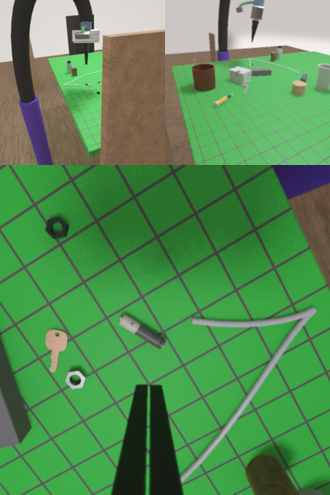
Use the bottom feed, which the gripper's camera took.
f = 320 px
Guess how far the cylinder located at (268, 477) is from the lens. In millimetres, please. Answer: 293 millimetres
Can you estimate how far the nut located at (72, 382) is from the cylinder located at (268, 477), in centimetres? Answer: 19.7 centimetres
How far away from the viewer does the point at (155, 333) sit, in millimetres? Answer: 284 millimetres
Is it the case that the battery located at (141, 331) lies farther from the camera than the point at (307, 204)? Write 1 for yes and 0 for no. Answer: 0
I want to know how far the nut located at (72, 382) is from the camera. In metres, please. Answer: 0.294 metres
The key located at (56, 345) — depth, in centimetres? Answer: 28.7 centimetres
